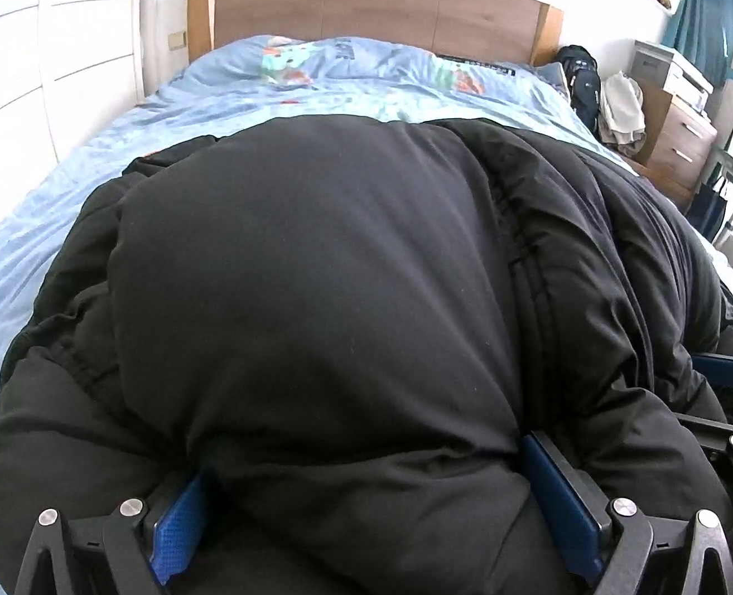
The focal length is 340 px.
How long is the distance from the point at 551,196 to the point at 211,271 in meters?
0.116

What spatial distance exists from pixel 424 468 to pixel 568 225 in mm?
94

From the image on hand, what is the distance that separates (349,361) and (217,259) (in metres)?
0.039

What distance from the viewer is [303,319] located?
0.235 ft

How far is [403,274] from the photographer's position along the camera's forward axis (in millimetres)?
83

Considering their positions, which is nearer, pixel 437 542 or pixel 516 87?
pixel 437 542

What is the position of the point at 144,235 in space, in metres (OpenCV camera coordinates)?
(-0.061, -0.019, 0.079)

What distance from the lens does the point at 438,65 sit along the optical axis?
2.969 ft

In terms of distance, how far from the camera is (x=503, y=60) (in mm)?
1138

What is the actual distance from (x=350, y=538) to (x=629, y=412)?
9.3 centimetres

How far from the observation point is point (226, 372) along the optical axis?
0.070 metres

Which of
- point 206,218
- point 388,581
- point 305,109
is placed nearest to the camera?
point 388,581

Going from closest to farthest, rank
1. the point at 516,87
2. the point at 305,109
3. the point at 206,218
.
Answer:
1. the point at 206,218
2. the point at 305,109
3. the point at 516,87

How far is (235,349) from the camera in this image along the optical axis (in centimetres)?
7.0

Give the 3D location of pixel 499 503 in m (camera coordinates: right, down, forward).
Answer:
(0.032, 0.049, 0.067)

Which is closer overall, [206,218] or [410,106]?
[206,218]

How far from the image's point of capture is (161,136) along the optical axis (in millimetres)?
471

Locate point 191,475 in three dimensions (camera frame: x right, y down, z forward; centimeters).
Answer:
(-5.0, 4.9, 7.7)

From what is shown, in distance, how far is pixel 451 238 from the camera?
97mm

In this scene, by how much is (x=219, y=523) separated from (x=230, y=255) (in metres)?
0.077

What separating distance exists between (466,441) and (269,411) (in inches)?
1.83

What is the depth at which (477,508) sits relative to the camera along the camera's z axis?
0.065 metres
